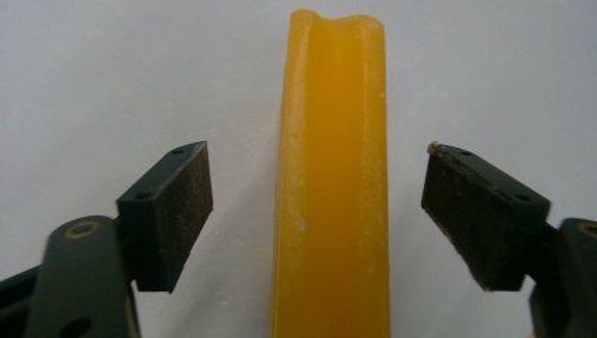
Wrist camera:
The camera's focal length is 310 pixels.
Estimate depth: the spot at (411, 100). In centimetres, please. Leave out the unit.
16.4

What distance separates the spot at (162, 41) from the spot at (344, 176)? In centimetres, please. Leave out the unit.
13.0

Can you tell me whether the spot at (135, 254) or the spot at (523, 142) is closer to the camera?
spot at (135, 254)

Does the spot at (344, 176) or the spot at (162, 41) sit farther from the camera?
spot at (162, 41)

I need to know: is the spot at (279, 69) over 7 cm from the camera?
Yes.

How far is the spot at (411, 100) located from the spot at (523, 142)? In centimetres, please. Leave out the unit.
6.5

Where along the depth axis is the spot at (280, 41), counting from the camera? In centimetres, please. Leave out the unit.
16.3

